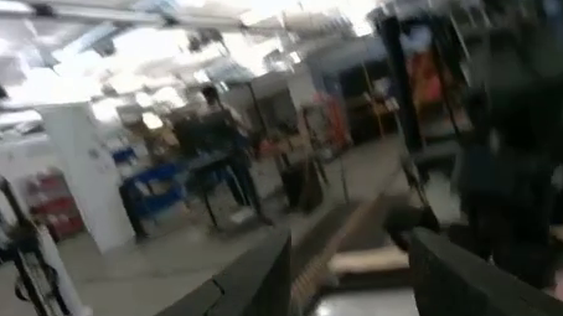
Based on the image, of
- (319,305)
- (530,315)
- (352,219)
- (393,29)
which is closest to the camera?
(530,315)

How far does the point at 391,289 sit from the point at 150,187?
210.20 inches

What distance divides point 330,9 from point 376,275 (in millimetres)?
5232

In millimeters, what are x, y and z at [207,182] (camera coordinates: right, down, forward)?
(-827, 286, 4650)

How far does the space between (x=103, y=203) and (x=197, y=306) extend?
6006 millimetres

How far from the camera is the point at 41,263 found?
10.245 ft

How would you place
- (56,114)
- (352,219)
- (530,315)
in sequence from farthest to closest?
(56,114) → (352,219) → (530,315)

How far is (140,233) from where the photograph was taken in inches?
224.61

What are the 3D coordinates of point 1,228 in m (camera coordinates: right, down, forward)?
(-1.910, 0.488, 2.880)

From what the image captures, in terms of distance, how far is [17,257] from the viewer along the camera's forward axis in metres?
2.867

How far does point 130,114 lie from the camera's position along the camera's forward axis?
5.836m

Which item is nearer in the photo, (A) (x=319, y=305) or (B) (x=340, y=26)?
(A) (x=319, y=305)

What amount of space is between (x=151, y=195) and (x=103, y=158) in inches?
31.55

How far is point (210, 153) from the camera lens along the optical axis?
4.578m

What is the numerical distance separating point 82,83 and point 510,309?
619.6 cm

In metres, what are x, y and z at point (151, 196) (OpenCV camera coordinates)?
(-1.771, 0.535, 5.677)

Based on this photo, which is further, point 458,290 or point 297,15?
point 297,15

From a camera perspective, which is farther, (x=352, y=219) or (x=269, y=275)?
(x=352, y=219)

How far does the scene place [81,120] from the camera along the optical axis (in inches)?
216.14

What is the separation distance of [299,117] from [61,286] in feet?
11.346

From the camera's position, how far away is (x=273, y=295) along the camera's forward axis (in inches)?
3.09

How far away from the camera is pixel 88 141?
5.525 meters

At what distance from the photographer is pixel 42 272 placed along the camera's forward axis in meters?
3.114
